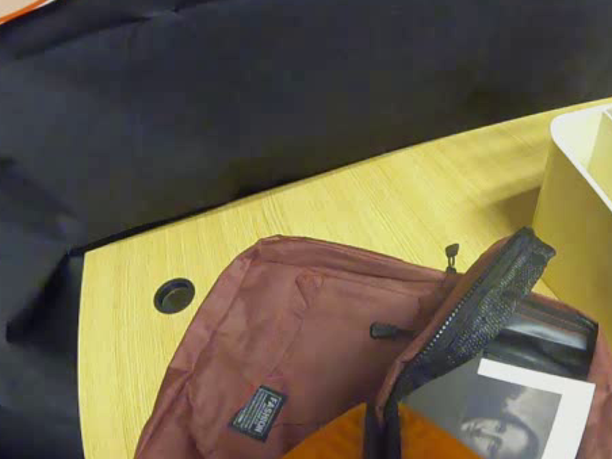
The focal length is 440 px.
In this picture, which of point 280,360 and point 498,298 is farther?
point 280,360

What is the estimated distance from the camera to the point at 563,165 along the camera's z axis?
34.9cm

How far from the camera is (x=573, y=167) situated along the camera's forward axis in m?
0.33

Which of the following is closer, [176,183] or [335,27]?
[335,27]

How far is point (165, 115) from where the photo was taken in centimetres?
47.0

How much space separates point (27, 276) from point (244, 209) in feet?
1.14

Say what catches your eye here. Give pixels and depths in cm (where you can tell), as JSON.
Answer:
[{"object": "black-and-white portrait cover", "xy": [513, 421]}, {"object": "wooden table", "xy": [341, 191], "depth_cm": 62.3}, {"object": "maroon schoolbag", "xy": [290, 341], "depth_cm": 36.7}]

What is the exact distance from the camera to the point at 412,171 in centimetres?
62.8

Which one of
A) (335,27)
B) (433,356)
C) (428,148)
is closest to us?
(433,356)

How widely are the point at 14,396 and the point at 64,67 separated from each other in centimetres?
48.9

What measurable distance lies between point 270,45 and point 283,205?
0.881 feet

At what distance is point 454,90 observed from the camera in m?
0.55

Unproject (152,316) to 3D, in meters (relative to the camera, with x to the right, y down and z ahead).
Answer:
(-0.201, 0.124, 0.526)

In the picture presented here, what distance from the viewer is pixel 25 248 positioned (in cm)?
53.6

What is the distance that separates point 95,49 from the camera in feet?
1.22

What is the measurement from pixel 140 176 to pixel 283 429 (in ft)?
1.29

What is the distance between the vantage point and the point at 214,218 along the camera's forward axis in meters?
0.63

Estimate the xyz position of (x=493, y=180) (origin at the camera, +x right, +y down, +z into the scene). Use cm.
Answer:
(27.2, -8.3, 58.7)
